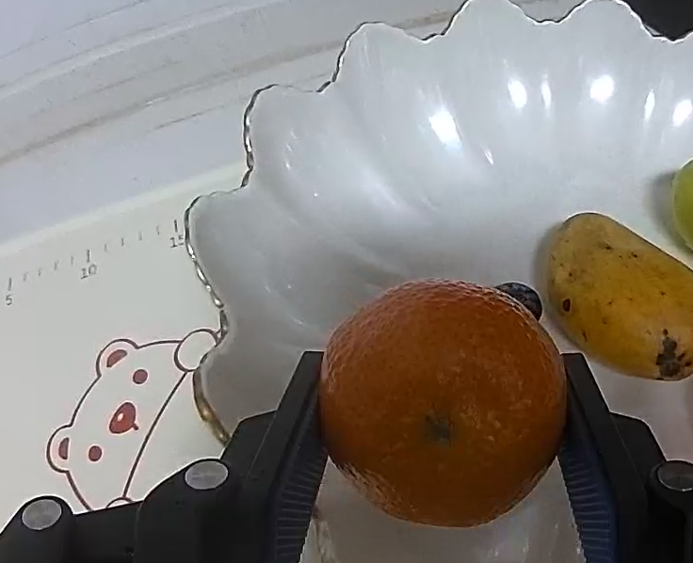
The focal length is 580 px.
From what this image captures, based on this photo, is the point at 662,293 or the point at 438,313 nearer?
the point at 438,313

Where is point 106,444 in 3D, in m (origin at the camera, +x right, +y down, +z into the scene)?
(-0.097, 0.066, 0.212)

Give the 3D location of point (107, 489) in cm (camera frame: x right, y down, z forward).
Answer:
(-9.4, 8.0, 20.0)

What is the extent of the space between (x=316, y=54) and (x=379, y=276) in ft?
0.65

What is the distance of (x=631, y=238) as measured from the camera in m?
0.19

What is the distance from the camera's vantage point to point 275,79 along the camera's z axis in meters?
0.35

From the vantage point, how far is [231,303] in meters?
0.17

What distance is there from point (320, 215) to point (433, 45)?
95mm

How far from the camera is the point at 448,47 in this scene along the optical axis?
246 millimetres

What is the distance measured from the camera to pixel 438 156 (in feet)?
0.83

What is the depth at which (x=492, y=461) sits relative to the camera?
8.7 cm

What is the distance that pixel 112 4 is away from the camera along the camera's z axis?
30.4cm

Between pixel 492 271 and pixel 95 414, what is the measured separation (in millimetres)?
176

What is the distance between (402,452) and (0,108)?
0.34 meters

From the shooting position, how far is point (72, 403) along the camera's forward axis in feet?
0.73

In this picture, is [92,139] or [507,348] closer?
[507,348]

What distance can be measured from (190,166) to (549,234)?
190mm

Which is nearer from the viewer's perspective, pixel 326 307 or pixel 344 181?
pixel 326 307

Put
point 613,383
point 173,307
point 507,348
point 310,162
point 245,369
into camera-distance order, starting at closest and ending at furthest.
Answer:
point 507,348
point 245,369
point 613,383
point 310,162
point 173,307

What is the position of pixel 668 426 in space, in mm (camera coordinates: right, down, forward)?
(112, 55, 179)

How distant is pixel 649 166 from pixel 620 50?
0.06 meters

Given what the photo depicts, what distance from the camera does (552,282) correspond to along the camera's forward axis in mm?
197

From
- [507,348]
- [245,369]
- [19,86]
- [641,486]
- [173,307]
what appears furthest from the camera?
[19,86]
